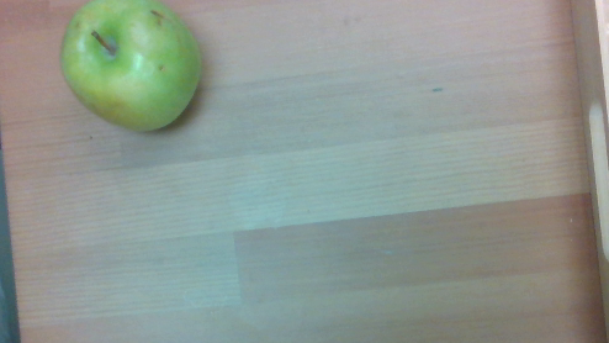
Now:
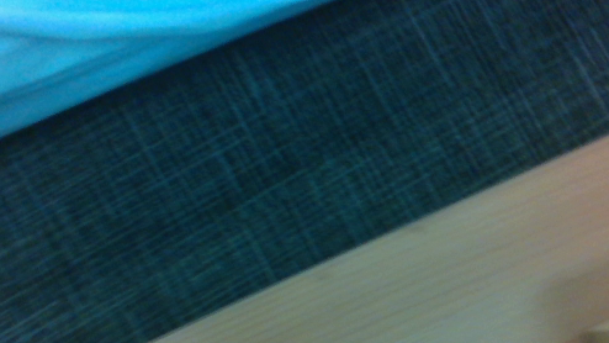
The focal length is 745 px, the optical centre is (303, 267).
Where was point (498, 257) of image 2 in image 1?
out of view
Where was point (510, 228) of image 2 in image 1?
out of view
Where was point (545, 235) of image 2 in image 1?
out of view
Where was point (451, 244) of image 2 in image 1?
out of view
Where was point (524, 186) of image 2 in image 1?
out of view
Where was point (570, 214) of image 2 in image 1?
out of view
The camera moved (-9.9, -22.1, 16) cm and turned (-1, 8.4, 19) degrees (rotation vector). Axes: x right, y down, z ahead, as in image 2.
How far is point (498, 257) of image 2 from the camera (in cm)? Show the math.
Match in image 1: out of view, so can't triangulate
Depth ≈ 30.0 cm
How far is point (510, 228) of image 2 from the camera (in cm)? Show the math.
Match in image 1: out of view, so can't triangulate
Depth ≈ 30.1 cm
